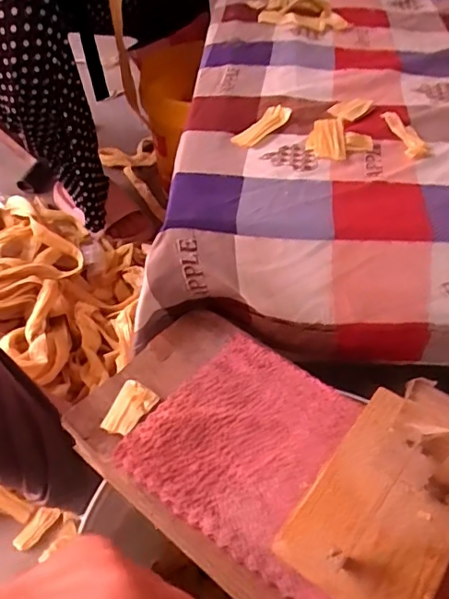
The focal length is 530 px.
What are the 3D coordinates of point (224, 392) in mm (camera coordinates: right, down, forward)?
(0, 73, 421)

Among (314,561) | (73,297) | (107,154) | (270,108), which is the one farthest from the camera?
(107,154)

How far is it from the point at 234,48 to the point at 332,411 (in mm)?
471

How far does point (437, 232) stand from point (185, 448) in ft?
0.843

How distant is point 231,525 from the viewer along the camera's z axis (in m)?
0.348

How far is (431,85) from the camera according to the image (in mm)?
596

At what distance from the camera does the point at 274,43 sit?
0.662 meters

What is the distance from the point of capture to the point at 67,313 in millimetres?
775

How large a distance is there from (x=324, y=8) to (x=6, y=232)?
58.2cm

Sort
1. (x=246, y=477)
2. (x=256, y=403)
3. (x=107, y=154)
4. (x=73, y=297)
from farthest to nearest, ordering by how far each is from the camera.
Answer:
(x=107, y=154) > (x=73, y=297) > (x=256, y=403) > (x=246, y=477)

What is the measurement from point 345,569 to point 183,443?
0.449 feet

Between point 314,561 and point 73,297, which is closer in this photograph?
point 314,561

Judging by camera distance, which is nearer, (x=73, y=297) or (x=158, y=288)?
(x=158, y=288)

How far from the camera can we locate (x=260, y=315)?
468mm

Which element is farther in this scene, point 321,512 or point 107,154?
point 107,154

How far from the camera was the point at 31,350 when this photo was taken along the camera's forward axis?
674 millimetres

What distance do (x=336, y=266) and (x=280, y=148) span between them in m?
0.139

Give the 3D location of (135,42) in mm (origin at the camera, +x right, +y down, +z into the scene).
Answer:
(-191, -554, 1143)

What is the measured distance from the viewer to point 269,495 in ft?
1.193

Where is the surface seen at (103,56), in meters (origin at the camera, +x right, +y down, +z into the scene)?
(-0.345, -0.694, 1.515)

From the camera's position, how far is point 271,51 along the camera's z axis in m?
0.650

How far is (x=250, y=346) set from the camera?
44.9cm

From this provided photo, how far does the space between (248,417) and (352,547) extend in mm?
118
